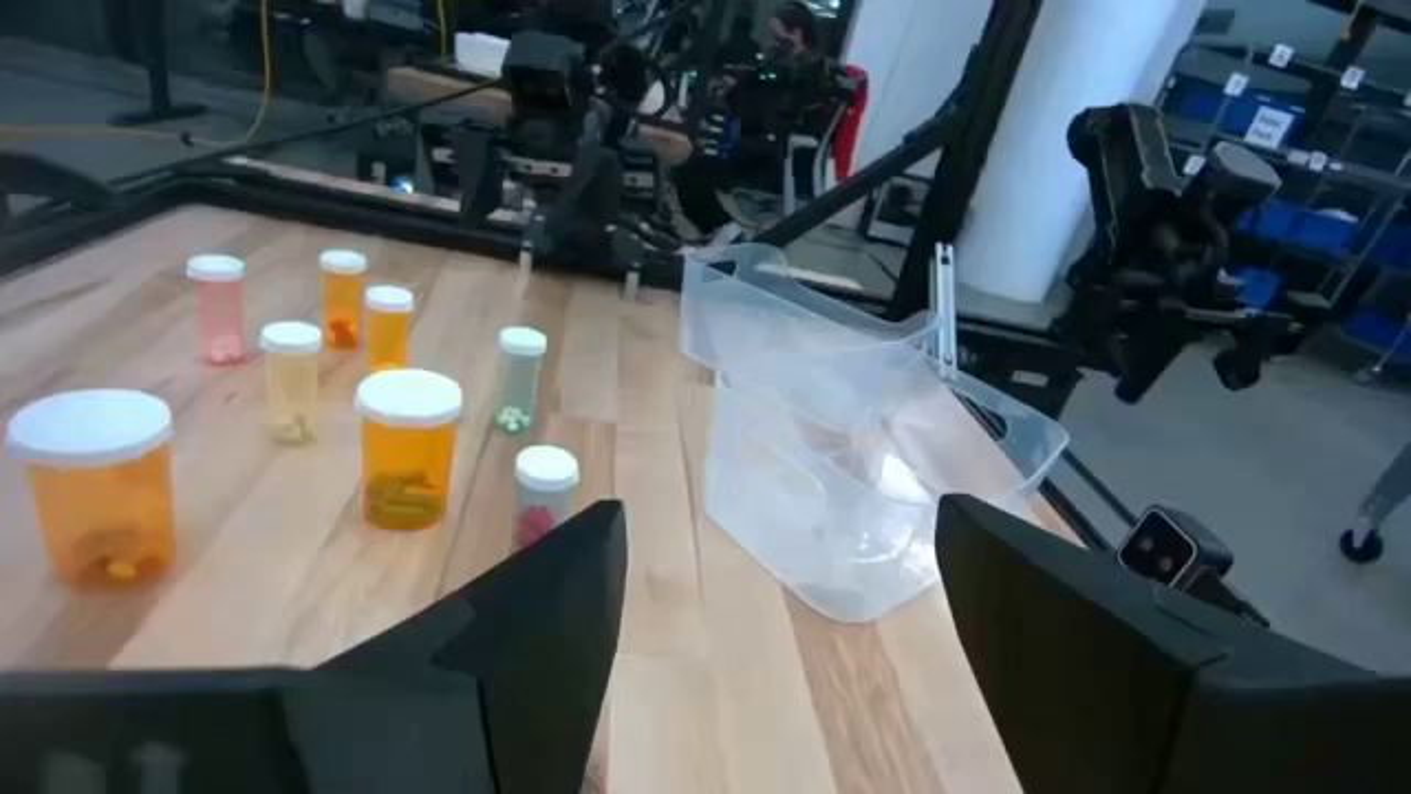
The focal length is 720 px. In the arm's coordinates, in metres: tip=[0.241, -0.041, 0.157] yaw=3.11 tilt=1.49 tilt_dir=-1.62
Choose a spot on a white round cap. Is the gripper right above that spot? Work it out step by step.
White round cap: pixel (91, 428)
Spot straight below the gripper: below the picture
Error right in the picture ≈ -0.210 m
Error up in the picture ≈ 0.129 m
Picture right, in the arm's axes = (cos(yaw), sin(yaw)) = (cos(3.11), sin(3.11)) = (-1.000, 0.032)
Picture up, in the arm's axes = (-sin(yaw), cos(yaw)) = (-0.032, -1.000)
Move = error right × picture right + error up × picture up = -0.210 × (-1.000, 0.032) + 0.129 × (-0.032, -1.000) = (0.206, -0.136) m
New position = tip + move = (0.241, -0.041) + (0.206, -0.136) = (0.447, -0.177) m
Distance to move = √(0.206² + (-0.136)²) = 0.247 m
Lined up (within 0.02 m)? 0.247 ≥ 0.02, so no
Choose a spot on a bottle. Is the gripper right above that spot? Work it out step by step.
Bottle: pixel (521, 340)
Spot straight below the gripper: below the picture
Error right in the picture ≈ -0.099 m
Error up in the picture ≈ 0.299 m
Picture right, in the arm's axes = (cos(yaw), sin(yaw)) = (cos(3.11), sin(3.11)) = (-1.000, 0.032)
Picture up, in the arm's axes = (-sin(yaw), cos(yaw)) = (-0.032, -1.000)
Move = error right × picture right + error up × picture up = -0.099 × (-1.000, 0.032) + 0.299 × (-0.032, -1.000) = (0.089, -0.302) m
New position = tip + move = (0.241, -0.041) + (0.089, -0.302) = (0.330, -0.343) m
Distance to move = √(0.089² + (-0.302)²) = 0.315 m
Lined up (within 0.02 m)? 0.315 ≥ 0.02, so no
